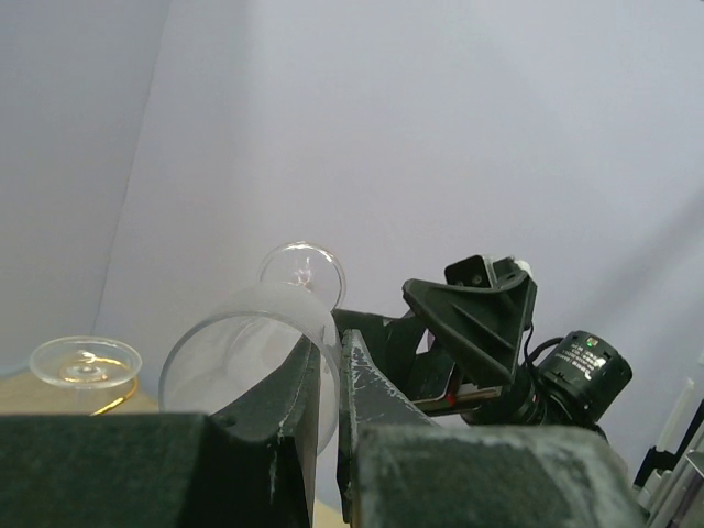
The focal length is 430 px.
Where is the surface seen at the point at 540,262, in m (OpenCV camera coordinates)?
(0.285, -0.008, 0.663)

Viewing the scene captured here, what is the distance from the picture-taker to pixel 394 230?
0.71m

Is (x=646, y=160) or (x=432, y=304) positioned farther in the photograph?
(x=646, y=160)

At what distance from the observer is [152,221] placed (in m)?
0.83

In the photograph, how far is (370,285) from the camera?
73.3 cm

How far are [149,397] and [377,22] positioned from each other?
2.580 feet

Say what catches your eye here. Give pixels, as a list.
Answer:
- glass bowl (237, 352)

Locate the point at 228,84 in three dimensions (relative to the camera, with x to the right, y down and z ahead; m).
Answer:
(-0.230, -0.327, 0.757)

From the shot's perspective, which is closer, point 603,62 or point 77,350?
point 77,350

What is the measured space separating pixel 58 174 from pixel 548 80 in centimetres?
79.8

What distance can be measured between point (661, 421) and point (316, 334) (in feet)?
2.40

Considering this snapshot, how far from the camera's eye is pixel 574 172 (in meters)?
0.64

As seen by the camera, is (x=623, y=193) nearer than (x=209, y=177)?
Yes

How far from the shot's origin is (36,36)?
60.2 centimetres

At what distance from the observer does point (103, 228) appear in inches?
32.81

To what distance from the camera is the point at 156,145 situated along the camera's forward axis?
811 millimetres

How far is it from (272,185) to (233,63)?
0.23 meters

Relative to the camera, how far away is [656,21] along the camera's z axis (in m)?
0.59
